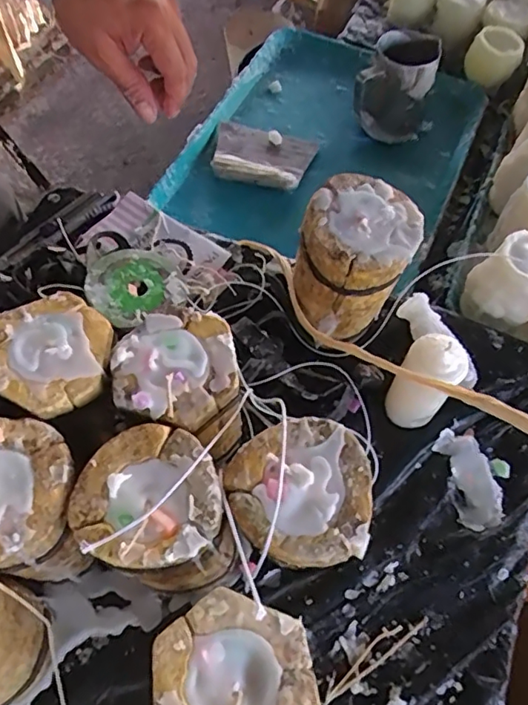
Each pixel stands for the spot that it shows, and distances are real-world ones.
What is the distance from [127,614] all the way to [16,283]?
32.9 cm

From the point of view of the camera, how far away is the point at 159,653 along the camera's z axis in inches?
11.84

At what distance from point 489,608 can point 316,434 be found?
0.235m

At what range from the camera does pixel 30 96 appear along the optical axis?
1727mm

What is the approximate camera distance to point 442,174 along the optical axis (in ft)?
2.320

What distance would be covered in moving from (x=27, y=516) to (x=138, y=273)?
27.0 centimetres

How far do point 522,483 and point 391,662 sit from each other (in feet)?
0.628

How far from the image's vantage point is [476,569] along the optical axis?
1.481 feet

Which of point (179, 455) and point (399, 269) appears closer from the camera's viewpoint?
point (179, 455)

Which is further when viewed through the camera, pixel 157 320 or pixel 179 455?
pixel 157 320

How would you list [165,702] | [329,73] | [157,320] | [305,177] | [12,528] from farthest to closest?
[329,73], [305,177], [157,320], [12,528], [165,702]

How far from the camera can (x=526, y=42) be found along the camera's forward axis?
74.5 cm

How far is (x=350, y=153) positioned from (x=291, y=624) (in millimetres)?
602

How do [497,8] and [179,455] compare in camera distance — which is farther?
[497,8]

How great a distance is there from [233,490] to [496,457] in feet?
0.916

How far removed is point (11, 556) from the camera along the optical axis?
0.328 meters

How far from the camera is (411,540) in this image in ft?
1.520

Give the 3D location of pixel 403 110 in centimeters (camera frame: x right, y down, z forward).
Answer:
(17.6, -30.6, 68.8)

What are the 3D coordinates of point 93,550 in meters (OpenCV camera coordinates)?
(-0.101, 0.117, 0.322)

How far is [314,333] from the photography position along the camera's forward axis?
462 mm

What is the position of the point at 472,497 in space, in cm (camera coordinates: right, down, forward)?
(18.4, 12.9, 48.1)

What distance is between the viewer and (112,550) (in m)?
0.321

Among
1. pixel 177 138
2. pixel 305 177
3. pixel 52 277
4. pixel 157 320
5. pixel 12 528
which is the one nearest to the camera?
pixel 12 528
